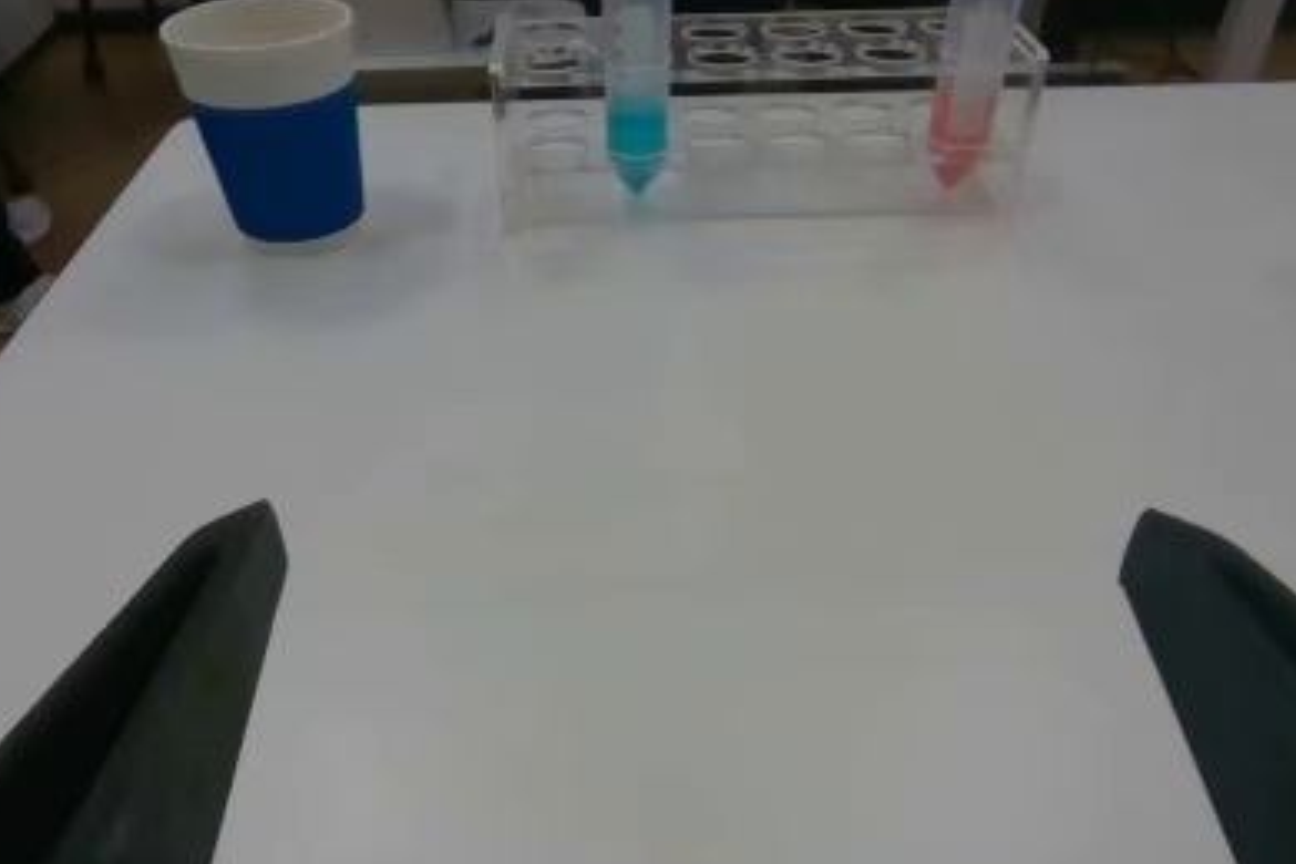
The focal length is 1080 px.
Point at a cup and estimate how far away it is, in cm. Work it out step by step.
Location: (280, 184)
Edge pixels: (197, 125), (356, 114)
Size in the image = √((356 - 197)² + (125 - 114)²) = 159 px
Real size ≈ 6.5 cm
Depth = focal length × real size / size in the image = 1080 × 6.5 / 159 = 44.2 cm
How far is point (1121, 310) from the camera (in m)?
0.436
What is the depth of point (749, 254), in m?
0.476
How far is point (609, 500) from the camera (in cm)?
35.3
